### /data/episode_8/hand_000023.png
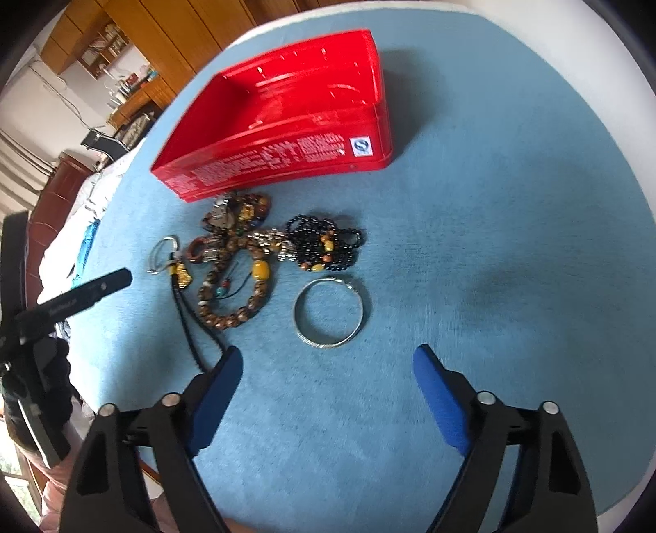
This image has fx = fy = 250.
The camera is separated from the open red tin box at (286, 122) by 153 millimetres.
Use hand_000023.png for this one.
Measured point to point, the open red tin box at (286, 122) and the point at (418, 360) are 169 millimetres apart.
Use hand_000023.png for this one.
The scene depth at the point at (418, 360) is 103 millimetres.
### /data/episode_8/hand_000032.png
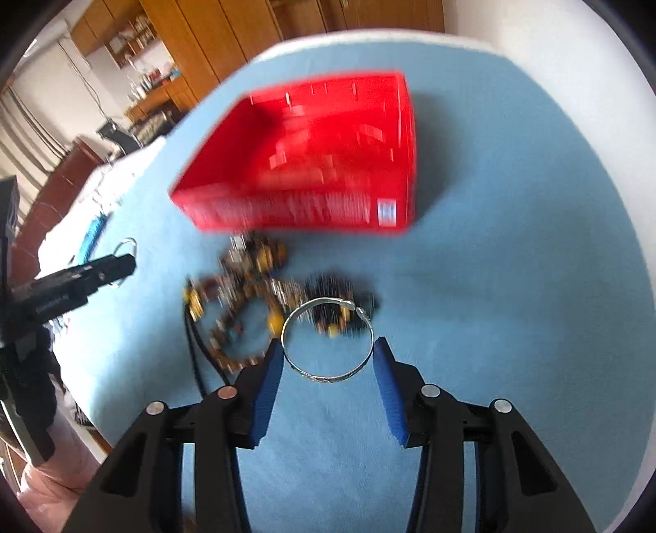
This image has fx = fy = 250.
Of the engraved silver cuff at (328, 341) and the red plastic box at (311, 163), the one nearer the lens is the engraved silver cuff.
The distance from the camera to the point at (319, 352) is 188 millimetres.
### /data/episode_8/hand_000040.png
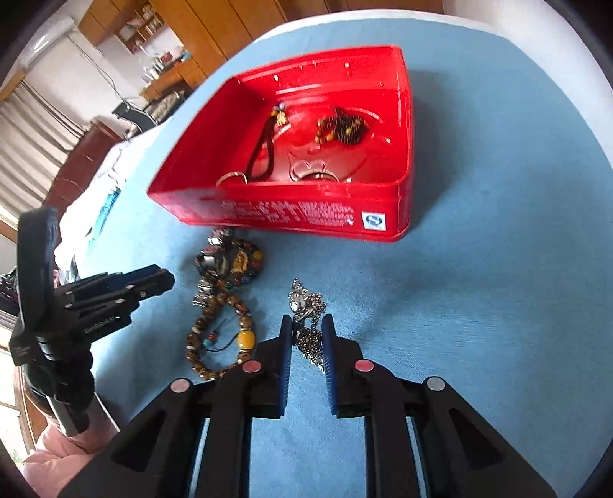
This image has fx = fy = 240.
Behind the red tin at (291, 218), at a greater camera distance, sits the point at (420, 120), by 30 millimetres.
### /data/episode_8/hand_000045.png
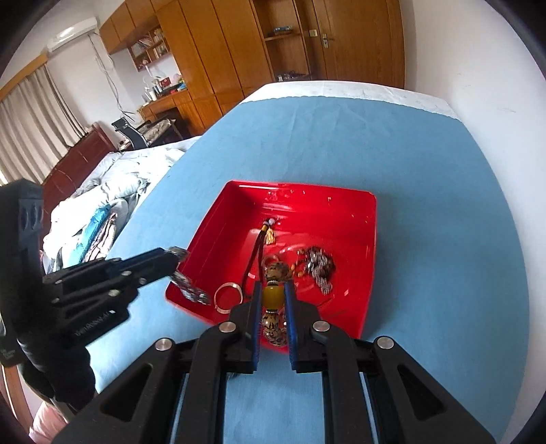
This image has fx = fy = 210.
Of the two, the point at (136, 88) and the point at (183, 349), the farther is the point at (136, 88).
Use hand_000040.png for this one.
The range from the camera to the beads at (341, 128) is 222 millimetres.
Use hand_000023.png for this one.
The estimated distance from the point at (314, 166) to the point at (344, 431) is 201 millimetres.
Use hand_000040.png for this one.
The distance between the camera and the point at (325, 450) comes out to 122 millimetres.
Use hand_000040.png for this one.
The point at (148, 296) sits 168 millimetres from the camera.
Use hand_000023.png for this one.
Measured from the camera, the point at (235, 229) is 210 millimetres away.
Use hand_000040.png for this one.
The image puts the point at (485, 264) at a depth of 136 millimetres.
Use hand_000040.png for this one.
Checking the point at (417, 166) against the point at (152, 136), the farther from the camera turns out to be the point at (152, 136).
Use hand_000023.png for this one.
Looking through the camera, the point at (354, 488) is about 119 millimetres away.
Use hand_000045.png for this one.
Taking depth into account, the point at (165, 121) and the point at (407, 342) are 2652 millimetres apart.
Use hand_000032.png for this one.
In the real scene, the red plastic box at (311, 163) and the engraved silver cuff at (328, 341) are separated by 213 millimetres, point to point.
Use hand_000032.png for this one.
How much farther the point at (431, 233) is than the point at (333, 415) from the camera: 47 millimetres.
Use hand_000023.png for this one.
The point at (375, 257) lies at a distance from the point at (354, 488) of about 160 millimetres.
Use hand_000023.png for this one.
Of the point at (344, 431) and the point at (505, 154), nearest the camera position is the point at (344, 431).
